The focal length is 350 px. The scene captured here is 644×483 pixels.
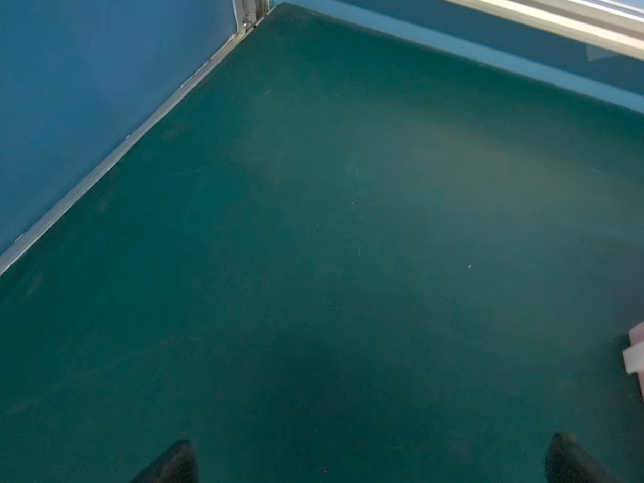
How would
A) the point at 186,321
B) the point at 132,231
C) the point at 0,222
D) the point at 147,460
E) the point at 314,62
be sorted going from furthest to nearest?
1. the point at 314,62
2. the point at 0,222
3. the point at 132,231
4. the point at 186,321
5. the point at 147,460

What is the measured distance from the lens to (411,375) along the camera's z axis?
20.2cm

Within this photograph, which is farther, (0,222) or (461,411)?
(0,222)

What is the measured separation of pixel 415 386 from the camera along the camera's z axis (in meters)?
0.20

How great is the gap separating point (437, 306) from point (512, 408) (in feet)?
0.23

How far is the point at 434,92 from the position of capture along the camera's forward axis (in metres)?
0.35

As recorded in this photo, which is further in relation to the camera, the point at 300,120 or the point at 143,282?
the point at 300,120

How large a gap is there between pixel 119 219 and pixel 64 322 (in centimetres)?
6.9

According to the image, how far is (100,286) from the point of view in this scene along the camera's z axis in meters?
0.24

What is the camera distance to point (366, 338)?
0.21 meters

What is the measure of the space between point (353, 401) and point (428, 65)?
33.5 cm

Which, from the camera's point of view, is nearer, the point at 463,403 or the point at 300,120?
the point at 463,403

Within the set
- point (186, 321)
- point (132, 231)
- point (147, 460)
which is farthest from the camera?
point (132, 231)

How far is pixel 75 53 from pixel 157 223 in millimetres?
158

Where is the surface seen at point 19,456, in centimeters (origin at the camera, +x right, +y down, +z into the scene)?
(-14.2, 9.5, 18.9)

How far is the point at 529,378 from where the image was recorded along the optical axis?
0.653ft

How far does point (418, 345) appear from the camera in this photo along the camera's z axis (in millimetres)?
212

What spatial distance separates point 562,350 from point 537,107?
0.824 feet

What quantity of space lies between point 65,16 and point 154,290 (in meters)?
0.21

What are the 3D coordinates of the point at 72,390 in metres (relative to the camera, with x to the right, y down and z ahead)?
(-0.128, 0.073, 0.204)

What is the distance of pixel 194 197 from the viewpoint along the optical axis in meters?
0.27

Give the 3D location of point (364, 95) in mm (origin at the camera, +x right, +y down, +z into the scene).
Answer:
(44, -135, 343)

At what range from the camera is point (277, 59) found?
1.212 feet
